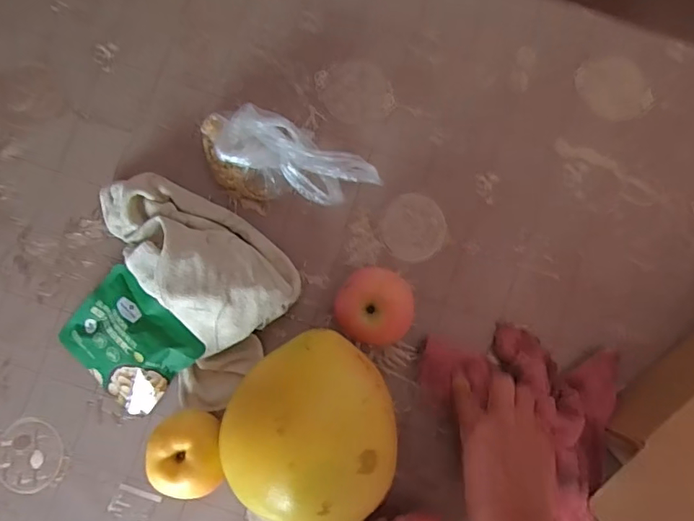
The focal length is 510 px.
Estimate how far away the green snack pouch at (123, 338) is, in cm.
47.5
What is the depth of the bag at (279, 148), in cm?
48.6
